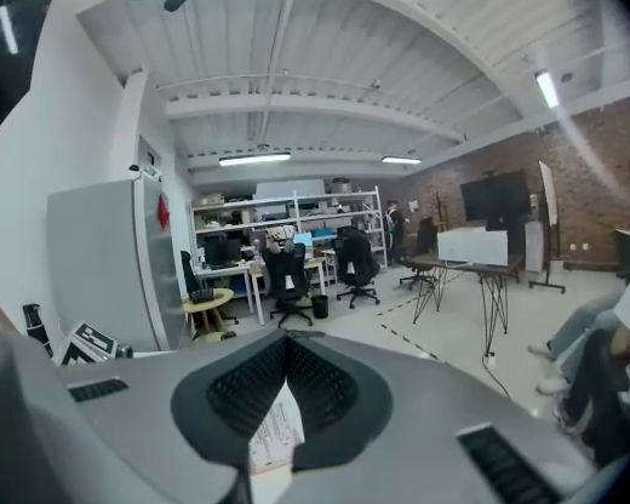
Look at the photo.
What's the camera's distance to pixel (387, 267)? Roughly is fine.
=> Roughly 4.4 m.
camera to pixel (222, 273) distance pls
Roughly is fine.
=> Roughly 2.6 m.
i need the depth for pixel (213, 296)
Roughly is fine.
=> Roughly 1.4 m.
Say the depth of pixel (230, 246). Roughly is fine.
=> Roughly 2.9 m.
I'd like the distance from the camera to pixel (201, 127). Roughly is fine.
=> Roughly 2.1 m.
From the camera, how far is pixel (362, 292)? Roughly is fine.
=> Roughly 2.9 m.
